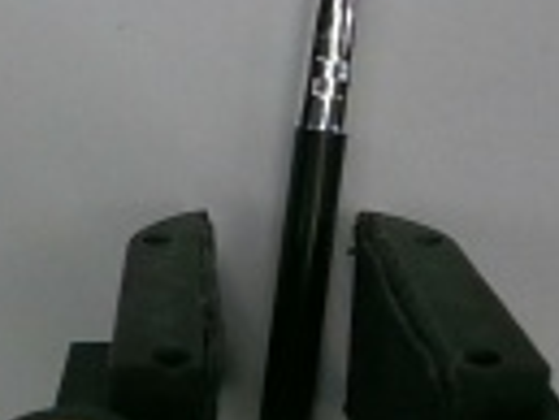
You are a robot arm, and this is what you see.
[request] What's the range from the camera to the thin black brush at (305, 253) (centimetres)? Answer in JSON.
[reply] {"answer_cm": 11.0}
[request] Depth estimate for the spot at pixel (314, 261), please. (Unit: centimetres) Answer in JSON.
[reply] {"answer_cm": 11.0}
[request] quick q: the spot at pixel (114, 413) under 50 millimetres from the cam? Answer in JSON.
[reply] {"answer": false}
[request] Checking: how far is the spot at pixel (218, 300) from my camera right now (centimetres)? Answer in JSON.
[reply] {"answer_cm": 10.8}
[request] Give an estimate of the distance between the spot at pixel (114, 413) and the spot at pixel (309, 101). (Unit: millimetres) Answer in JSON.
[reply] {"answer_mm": 52}
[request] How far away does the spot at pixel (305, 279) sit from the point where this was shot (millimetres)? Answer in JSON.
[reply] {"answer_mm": 110}
